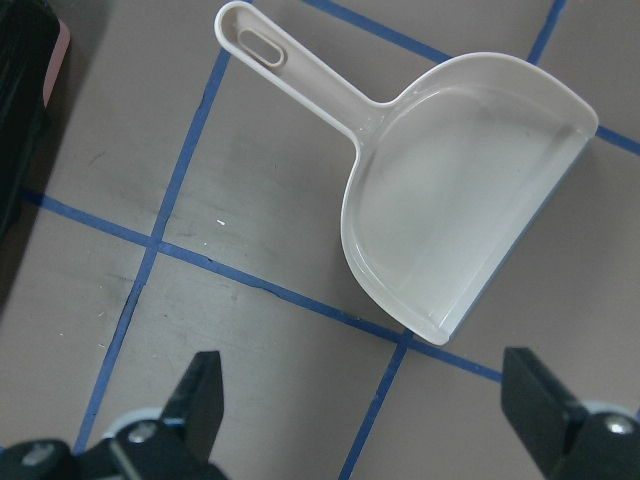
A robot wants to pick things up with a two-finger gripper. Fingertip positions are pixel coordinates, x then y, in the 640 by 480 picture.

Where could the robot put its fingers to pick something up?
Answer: [[377, 315], [400, 289]]

